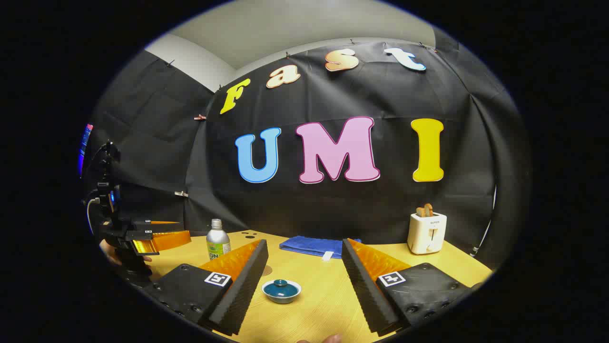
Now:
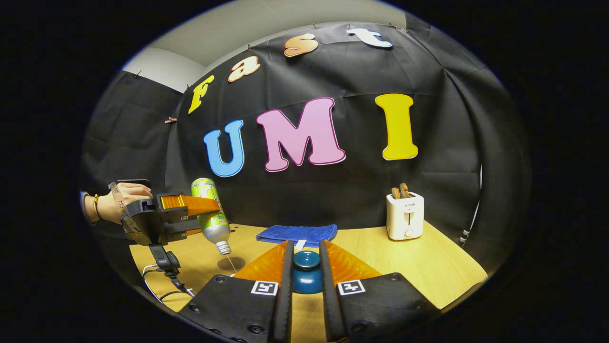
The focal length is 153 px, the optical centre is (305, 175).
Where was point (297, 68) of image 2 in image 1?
[338, 83]
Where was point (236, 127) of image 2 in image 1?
[273, 135]
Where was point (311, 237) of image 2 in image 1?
[337, 249]
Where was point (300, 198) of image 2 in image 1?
[330, 211]
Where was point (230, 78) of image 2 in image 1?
[268, 84]
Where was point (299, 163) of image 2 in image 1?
[334, 177]
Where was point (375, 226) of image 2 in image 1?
[397, 242]
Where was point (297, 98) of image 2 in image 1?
[338, 114]
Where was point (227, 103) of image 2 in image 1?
[264, 109]
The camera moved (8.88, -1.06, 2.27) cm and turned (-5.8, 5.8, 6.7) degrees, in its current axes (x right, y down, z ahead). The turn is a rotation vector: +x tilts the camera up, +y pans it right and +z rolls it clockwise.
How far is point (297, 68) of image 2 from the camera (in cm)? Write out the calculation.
In image 1: (338, 83)
Lens distortion: too large to triangulate
Depth ≈ 65.5 cm
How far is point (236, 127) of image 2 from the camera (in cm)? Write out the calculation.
In image 1: (273, 135)
Lens distortion: too large to triangulate
Depth ≈ 78.4 cm
